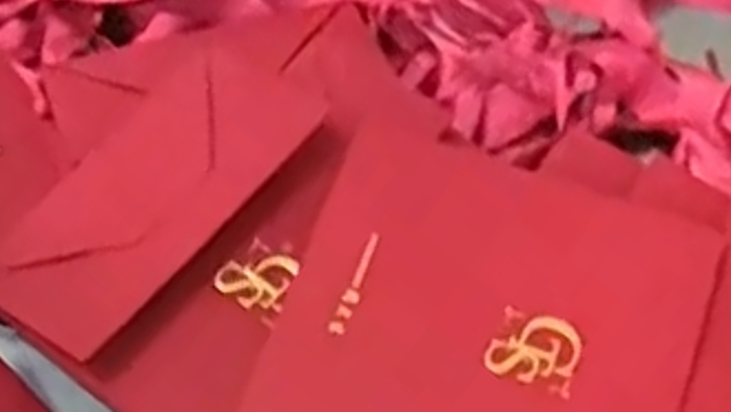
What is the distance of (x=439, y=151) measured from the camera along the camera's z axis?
0.508m

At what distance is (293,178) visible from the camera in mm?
482

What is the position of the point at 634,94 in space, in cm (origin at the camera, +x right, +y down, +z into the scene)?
(11.6, -4.8, 57.8)

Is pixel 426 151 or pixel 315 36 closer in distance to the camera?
pixel 426 151

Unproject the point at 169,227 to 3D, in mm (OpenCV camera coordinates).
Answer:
(-71, 8, 468)

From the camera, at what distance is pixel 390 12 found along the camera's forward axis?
0.572 meters

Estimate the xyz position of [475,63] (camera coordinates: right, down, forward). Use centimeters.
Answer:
(4.6, -6.0, 55.6)

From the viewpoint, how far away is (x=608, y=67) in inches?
22.51

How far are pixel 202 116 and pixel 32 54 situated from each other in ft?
0.433

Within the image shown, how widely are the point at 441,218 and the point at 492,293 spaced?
36 mm

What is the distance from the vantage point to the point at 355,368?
0.446m

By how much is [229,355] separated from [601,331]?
0.131 m

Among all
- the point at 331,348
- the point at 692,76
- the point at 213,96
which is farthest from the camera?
the point at 692,76

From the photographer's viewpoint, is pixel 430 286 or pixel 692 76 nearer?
pixel 430 286

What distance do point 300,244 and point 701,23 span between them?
0.936 ft

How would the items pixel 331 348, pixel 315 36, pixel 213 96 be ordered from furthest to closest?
pixel 315 36
pixel 213 96
pixel 331 348

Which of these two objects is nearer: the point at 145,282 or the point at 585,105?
the point at 145,282

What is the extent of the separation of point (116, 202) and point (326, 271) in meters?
0.083

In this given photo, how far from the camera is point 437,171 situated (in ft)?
1.629

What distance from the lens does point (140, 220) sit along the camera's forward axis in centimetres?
47.0

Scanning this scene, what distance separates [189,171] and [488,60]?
5.85 inches

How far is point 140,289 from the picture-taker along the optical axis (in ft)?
1.492

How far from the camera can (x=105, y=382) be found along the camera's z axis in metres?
0.442
